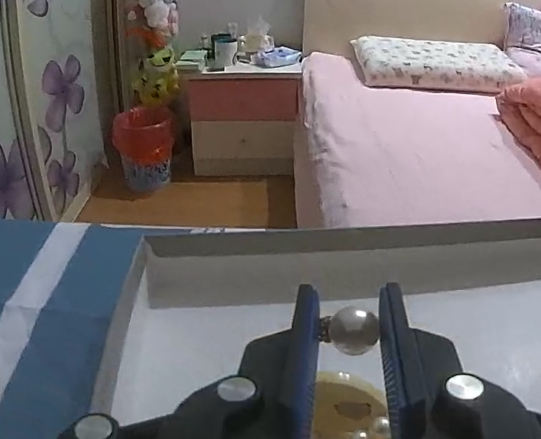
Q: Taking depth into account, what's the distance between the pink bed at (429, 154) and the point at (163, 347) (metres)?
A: Approximately 1.05 meters.
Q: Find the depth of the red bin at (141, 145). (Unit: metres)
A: About 1.77 meters.
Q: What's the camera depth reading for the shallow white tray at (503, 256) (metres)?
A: Around 0.27 meters.
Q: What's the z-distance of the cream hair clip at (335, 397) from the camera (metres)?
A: About 0.16 meters.
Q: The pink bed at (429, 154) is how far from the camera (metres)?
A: 1.15 meters or so.
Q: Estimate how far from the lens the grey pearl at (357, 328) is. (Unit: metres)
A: Roughly 0.11 meters.
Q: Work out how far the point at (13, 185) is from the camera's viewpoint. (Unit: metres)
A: It's 1.30 meters away.
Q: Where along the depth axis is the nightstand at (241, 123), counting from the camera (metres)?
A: It's roughly 1.83 meters from the lens.
